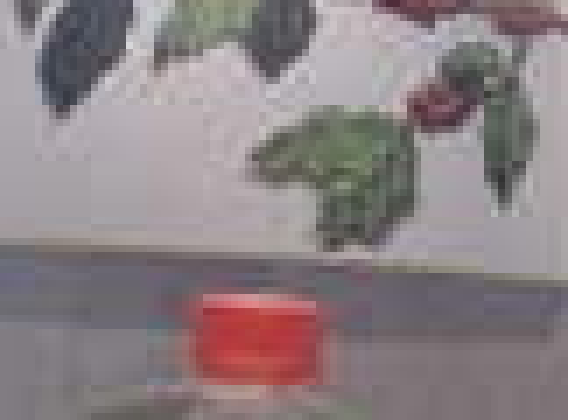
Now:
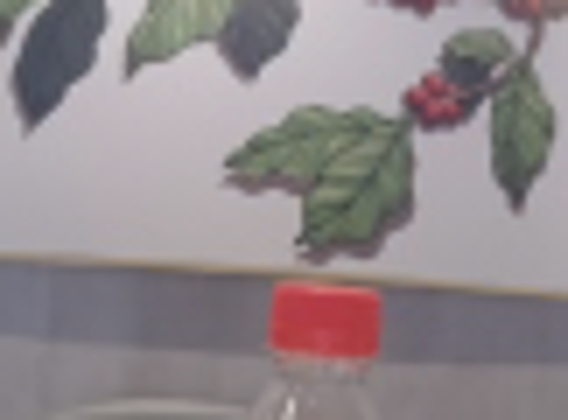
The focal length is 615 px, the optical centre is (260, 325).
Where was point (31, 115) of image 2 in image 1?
[59, 105]
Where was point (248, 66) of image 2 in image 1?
[271, 67]
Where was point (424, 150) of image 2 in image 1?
[425, 150]
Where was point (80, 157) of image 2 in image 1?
[110, 148]
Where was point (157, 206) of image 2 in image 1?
[186, 197]
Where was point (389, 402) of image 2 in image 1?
[392, 376]
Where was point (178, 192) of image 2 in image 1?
[206, 184]
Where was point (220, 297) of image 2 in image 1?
[242, 283]
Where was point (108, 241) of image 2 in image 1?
[139, 230]
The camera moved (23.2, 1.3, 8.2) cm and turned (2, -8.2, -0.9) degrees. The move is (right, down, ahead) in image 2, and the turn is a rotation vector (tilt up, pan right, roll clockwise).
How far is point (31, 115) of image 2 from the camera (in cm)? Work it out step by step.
Match in image 1: (59, 105)
Lens distortion: too large to triangulate
Estimated depth: about 114.8 cm
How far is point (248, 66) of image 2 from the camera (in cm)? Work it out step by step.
Match in image 1: (271, 67)
Lens distortion: too large to triangulate
Estimated depth: about 115.6 cm
